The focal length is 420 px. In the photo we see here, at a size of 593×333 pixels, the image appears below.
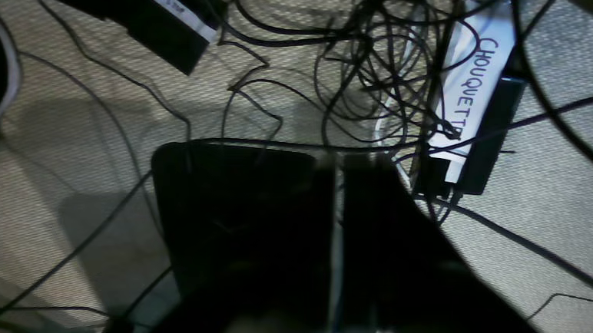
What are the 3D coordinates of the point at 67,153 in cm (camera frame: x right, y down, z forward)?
(-35.5, -1.8, 71.7)

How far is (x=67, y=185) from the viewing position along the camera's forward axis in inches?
29.61

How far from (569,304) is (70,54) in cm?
95.3

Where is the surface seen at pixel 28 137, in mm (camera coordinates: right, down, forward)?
(-409, -41, 715)

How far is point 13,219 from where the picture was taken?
0.819 metres

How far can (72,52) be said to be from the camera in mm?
627

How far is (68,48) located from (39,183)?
0.262 m

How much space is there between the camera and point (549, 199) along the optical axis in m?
0.633

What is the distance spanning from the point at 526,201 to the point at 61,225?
32.10 inches

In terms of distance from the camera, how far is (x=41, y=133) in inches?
27.81

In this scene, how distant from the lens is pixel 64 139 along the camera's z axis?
2.309 feet

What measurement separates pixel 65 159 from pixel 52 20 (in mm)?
219

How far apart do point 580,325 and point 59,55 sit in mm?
1034

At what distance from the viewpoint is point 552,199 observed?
63.2 cm

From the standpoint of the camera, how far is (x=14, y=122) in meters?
0.704

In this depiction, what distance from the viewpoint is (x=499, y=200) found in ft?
2.122

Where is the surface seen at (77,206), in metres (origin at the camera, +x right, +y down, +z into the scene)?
(-0.372, 0.073, 0.776)
